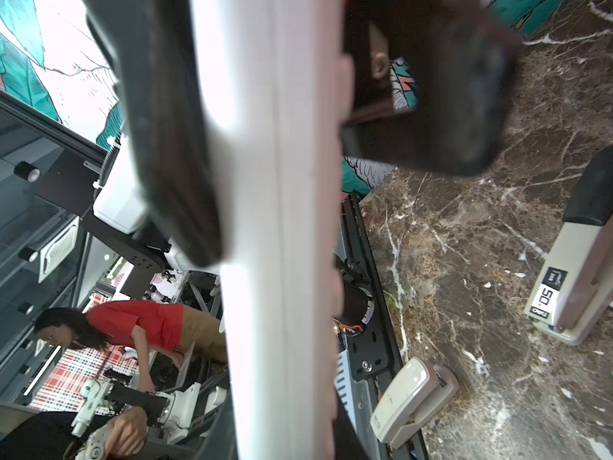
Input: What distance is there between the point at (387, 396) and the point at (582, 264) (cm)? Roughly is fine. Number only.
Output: 21
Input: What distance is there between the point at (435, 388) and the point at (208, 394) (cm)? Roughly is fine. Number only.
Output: 86
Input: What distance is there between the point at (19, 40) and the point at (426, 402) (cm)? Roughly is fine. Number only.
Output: 90
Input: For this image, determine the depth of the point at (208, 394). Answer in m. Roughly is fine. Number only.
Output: 0.88
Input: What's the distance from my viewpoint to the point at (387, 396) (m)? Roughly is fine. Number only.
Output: 0.30
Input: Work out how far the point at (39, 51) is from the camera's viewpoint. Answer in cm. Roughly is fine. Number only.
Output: 48
